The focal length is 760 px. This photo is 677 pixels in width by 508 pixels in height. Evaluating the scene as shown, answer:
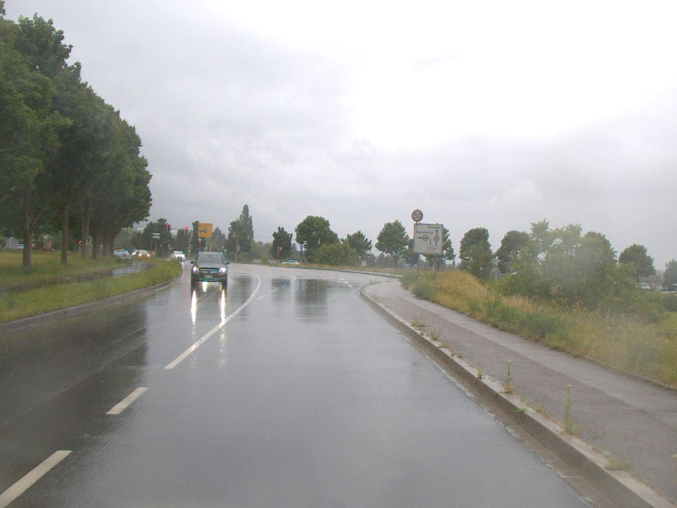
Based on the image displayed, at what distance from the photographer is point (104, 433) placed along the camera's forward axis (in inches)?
260

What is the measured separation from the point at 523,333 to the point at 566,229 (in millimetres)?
15075

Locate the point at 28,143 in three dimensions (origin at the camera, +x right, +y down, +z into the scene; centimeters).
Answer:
(-1151, -390, 2795)

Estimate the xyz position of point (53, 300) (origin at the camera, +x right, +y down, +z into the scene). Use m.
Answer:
(-7.43, 1.17, 19.64)

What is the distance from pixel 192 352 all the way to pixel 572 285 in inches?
708

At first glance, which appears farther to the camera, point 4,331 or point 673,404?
point 4,331

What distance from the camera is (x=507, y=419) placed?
24.4 ft

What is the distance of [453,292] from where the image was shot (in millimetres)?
28166

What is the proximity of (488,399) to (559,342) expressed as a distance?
4272 millimetres

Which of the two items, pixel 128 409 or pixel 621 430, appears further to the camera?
pixel 128 409

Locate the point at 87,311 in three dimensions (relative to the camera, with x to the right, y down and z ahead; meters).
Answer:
(-6.74, 1.48, 20.25)

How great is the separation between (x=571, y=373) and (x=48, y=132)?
24.9 metres

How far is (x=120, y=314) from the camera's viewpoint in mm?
25467

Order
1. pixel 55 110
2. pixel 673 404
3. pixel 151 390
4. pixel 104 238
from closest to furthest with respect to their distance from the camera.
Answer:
1. pixel 673 404
2. pixel 151 390
3. pixel 55 110
4. pixel 104 238

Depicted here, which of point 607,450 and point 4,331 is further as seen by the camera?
point 4,331

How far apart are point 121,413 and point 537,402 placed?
4116 mm

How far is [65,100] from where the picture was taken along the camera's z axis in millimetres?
35288

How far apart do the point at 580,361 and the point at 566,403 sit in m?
3.55

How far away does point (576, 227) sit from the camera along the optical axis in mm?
28033

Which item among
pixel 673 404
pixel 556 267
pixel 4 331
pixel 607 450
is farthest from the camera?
pixel 556 267

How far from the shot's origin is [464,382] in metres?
9.75

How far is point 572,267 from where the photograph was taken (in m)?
27.0

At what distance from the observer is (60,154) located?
34.9m
